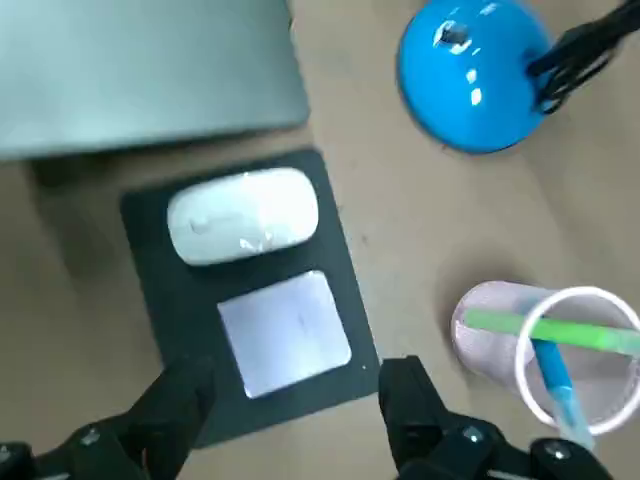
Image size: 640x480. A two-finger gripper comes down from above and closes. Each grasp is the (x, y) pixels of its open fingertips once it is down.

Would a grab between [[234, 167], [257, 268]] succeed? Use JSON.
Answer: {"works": true}

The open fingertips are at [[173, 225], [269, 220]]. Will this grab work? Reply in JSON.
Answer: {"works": false, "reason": "finger_hits_object"}

